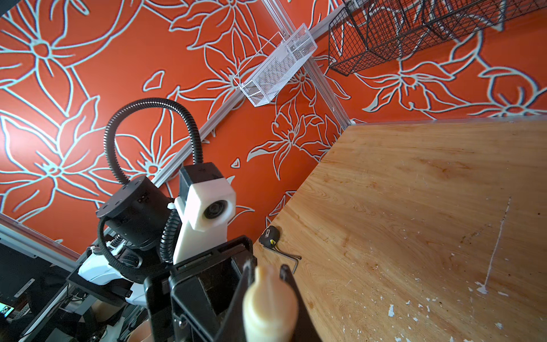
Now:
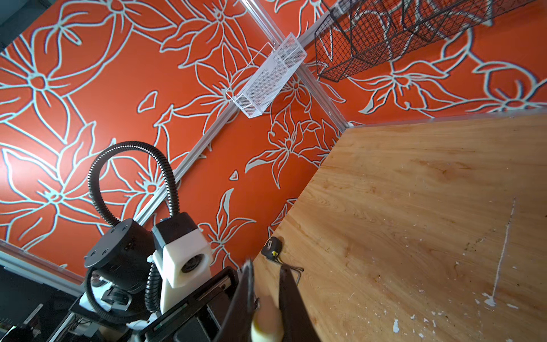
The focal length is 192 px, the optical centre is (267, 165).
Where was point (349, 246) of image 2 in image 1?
[348, 237]
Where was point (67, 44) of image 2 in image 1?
[74, 13]
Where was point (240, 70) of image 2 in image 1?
[248, 58]
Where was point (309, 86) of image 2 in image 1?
[315, 80]
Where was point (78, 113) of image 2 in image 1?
[82, 86]
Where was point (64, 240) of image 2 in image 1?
[61, 214]
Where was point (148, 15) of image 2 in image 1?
out of view
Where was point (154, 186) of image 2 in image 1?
[155, 167]
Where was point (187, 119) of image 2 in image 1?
[193, 102]
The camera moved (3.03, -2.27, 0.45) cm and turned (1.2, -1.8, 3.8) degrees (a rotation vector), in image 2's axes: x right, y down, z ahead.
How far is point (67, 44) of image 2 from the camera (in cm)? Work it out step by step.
In image 1: (74, 13)
Lens distortion: small, but non-square pixels can throw off triangulation
Estimated depth ≈ 54.1 cm
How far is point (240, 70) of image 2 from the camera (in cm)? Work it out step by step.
In image 1: (248, 58)
Lens distortion: small, but non-square pixels can throw off triangulation
Estimated depth ≈ 72.0 cm
